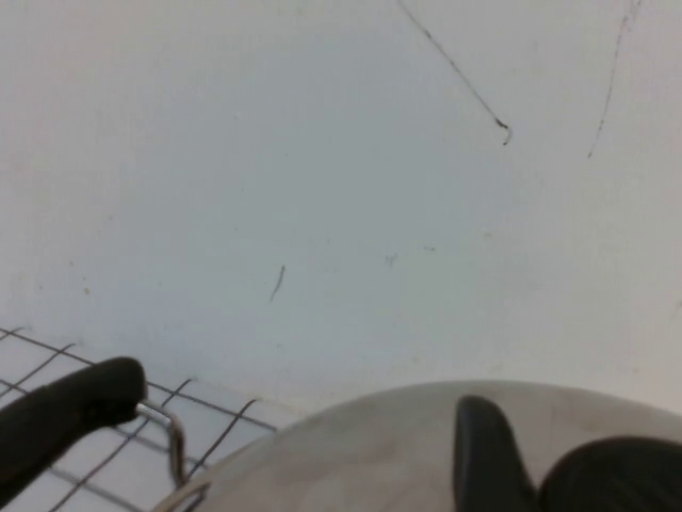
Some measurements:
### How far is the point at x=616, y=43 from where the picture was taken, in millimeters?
The range from the camera to the point at x=616, y=43 is 255 mm.

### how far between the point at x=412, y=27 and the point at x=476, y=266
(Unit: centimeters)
distance from the point at x=412, y=27 to the point at x=476, y=266 is roughly 11.6 cm

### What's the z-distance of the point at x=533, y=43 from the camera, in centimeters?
The z-distance from the camera to the point at x=533, y=43 is 26.7 cm.

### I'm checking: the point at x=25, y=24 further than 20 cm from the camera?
Yes

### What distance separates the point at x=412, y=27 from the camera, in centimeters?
From where the picture was taken, the point at x=412, y=27 is about 28.2 cm away.

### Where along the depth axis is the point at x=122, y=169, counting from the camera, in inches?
The point at x=122, y=169 appears at a camera distance of 14.8 in.

